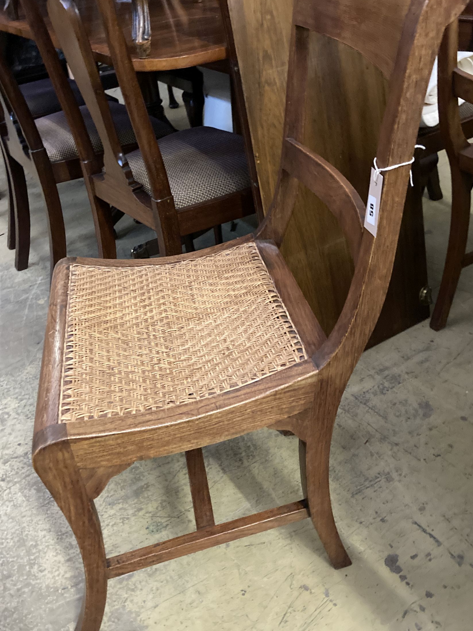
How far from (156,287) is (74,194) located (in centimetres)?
197

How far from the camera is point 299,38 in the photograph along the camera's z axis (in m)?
1.00

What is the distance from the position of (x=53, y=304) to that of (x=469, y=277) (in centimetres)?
131

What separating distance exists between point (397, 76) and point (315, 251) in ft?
2.57

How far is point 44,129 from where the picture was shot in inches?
79.1

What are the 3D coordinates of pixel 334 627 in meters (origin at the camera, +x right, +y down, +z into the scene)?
(0.17, 0.55, 1.04)

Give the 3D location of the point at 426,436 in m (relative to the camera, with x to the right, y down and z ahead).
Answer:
(0.44, 0.28, 1.36)

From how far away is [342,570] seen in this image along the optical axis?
1129 mm

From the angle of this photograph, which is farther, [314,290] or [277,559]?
[314,290]

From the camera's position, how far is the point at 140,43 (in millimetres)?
1218

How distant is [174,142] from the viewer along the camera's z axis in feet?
5.21

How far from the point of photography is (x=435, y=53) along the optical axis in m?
0.65

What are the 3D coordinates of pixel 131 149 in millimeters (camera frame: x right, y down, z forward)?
(-330, -522, 1821)

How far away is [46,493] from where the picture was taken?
4.54 ft

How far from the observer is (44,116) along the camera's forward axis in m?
2.22

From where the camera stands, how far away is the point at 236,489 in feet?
4.35

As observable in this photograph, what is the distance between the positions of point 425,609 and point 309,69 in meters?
1.08

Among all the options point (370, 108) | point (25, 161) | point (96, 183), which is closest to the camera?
point (370, 108)

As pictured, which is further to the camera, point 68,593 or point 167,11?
point 167,11

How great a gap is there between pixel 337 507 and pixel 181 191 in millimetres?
799

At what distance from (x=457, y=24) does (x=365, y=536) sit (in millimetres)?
1096

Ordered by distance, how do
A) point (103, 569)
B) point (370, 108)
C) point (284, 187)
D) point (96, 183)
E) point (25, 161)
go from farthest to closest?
1. point (25, 161)
2. point (96, 183)
3. point (370, 108)
4. point (284, 187)
5. point (103, 569)

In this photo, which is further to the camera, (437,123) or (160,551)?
(437,123)
